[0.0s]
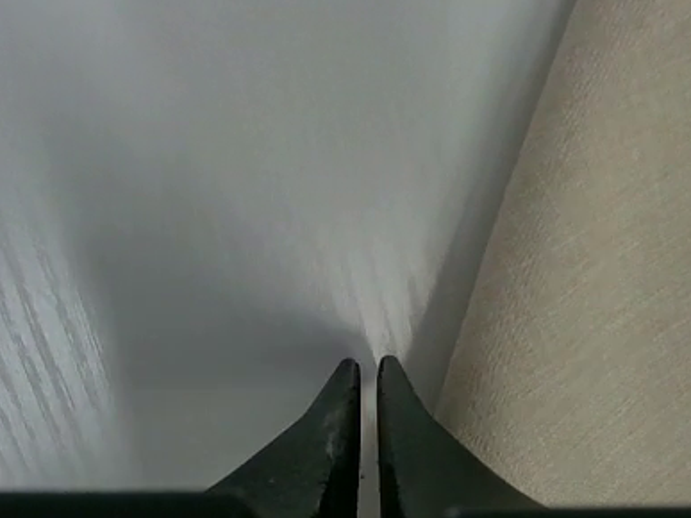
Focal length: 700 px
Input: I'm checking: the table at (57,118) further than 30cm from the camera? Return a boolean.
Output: False
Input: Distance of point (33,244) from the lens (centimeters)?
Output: 13.2cm.
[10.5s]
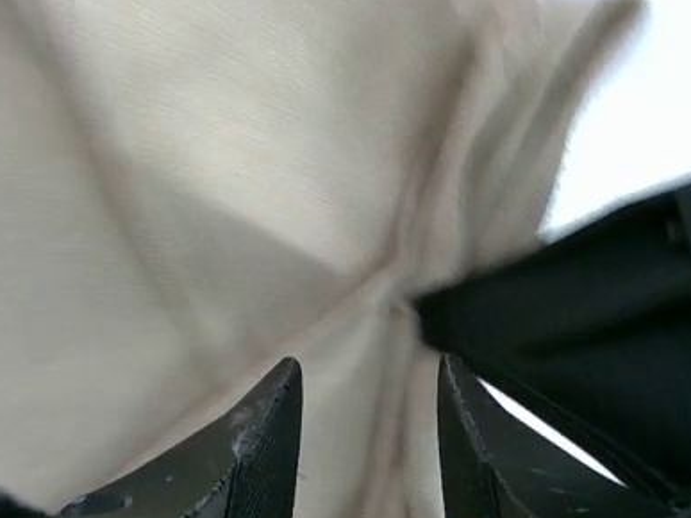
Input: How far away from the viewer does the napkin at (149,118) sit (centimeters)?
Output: 14.6cm.
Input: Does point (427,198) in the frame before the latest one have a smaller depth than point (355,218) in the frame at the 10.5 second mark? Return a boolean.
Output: True
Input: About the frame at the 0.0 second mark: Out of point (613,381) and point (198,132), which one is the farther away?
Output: Point (613,381).
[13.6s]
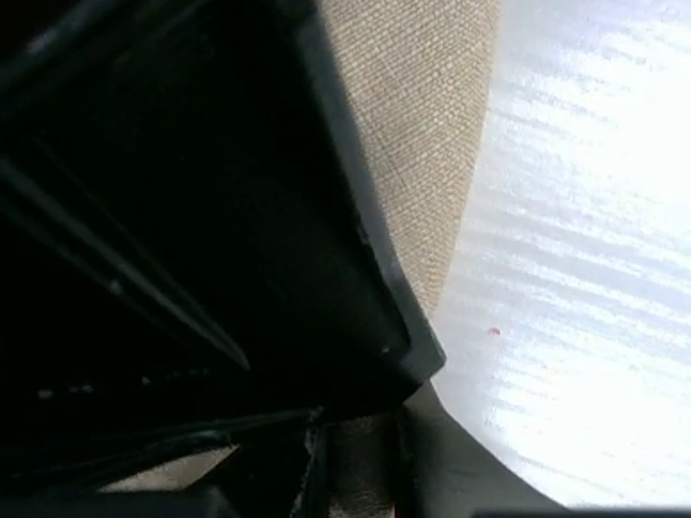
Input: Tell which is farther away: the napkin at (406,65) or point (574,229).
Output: Point (574,229).
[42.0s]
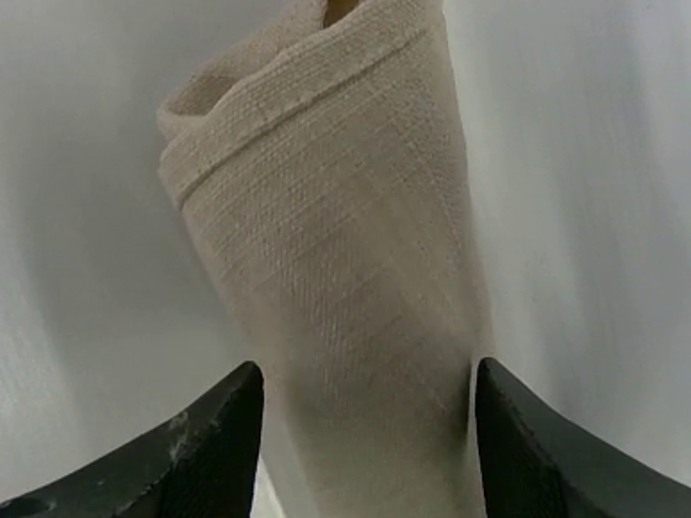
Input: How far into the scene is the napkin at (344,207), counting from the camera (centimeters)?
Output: 13.3cm.
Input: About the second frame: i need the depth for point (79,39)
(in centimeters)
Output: 13.8cm.
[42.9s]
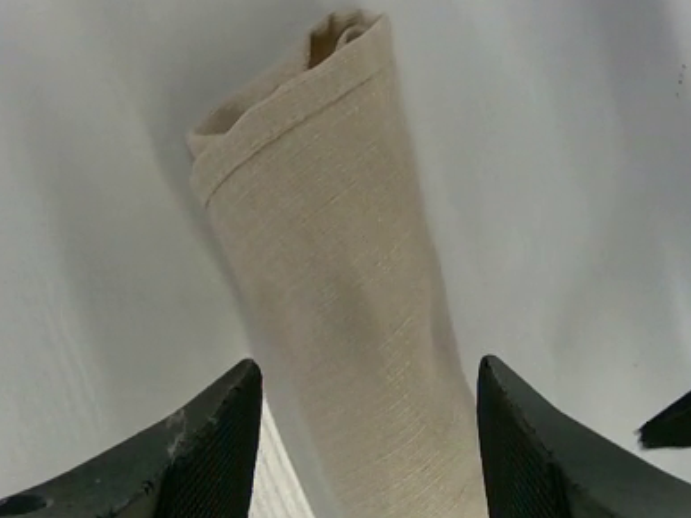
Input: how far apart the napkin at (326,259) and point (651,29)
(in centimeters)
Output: 17.7cm.
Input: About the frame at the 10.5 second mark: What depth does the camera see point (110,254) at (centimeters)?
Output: 14.5cm.
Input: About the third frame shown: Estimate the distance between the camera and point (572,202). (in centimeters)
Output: 14.4cm.
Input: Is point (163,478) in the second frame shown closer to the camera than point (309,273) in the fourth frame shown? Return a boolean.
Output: True
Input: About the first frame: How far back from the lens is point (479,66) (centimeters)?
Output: 14.9cm.
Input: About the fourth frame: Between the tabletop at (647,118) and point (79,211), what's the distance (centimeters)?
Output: 15.6cm.
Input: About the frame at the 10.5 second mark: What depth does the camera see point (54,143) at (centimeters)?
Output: 13.7cm.
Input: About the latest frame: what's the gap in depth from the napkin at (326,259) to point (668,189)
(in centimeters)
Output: 9.2cm.
